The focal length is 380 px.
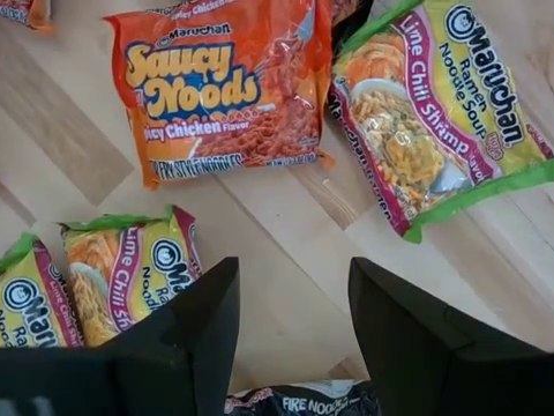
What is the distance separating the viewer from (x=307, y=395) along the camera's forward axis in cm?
27.8

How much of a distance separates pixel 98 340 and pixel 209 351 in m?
0.24

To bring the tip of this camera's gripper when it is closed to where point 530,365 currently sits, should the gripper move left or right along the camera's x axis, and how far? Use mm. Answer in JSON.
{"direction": "right", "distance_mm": 25}

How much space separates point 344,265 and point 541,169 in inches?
5.79

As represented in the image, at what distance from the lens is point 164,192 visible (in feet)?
0.96

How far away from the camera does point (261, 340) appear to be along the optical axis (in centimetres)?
30.5

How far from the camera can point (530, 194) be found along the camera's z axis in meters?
0.29

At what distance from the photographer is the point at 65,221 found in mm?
295

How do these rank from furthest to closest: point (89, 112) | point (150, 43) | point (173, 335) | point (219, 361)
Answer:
point (89, 112), point (150, 43), point (219, 361), point (173, 335)

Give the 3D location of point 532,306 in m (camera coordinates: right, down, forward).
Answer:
(0.201, 0.078, 0.299)

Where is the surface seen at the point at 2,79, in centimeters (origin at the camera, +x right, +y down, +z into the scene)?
(-21.6, -10.2, 28.2)

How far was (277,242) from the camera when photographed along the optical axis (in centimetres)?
29.5

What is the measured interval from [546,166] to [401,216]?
3.80 inches

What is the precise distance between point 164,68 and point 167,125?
3.5cm

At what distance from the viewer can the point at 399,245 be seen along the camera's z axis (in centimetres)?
29.5

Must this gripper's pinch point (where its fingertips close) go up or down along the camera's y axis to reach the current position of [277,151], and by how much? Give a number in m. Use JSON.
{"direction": "up", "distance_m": 0.056}

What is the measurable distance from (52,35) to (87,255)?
172mm

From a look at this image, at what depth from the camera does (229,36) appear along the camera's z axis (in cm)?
23.3

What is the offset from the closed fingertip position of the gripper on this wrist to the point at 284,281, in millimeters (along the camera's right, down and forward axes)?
(0, 40, 190)

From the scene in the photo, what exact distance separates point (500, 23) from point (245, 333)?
0.30 m

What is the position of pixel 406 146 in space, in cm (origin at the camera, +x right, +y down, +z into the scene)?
(8.5, -4.1, 24.8)

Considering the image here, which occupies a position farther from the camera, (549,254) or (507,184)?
(549,254)

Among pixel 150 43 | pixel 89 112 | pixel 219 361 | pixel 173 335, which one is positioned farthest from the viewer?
pixel 89 112

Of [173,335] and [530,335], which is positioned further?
[530,335]

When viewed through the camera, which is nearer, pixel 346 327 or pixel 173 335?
pixel 173 335

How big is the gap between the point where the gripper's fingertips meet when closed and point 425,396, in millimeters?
49

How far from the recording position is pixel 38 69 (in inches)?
11.05
